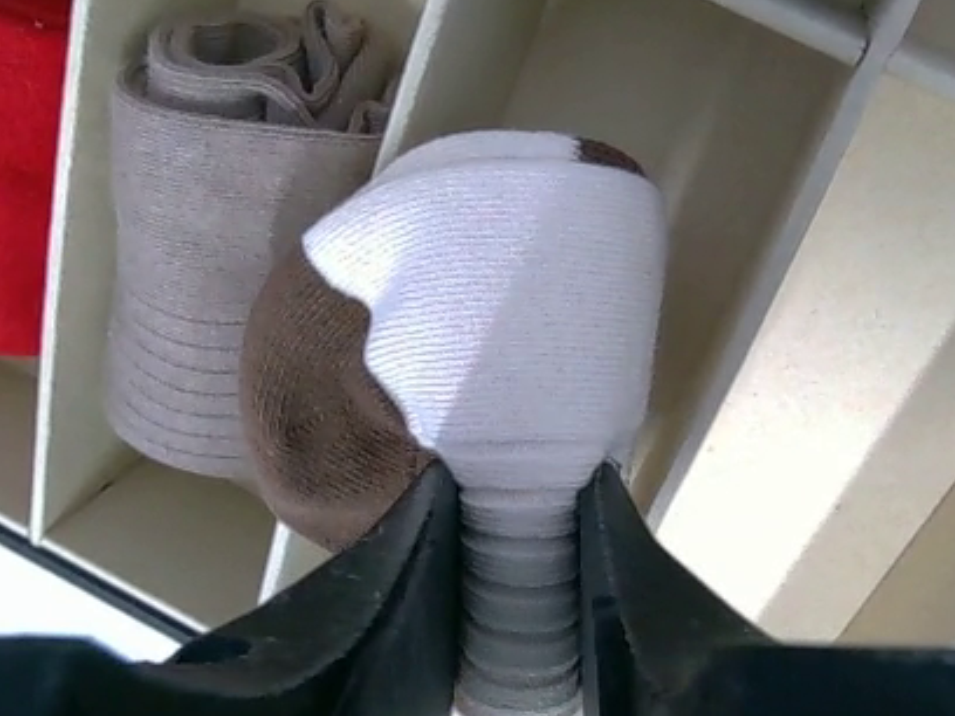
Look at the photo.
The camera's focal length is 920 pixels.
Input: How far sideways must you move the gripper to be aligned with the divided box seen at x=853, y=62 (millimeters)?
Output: Around 44 millimeters to the right.
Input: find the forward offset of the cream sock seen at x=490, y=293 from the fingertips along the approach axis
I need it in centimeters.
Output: 1.0 centimeters in the pointing direction.
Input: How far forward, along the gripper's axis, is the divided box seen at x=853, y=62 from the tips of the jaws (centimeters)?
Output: About 2.7 centimeters.
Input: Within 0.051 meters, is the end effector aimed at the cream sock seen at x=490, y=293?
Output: yes
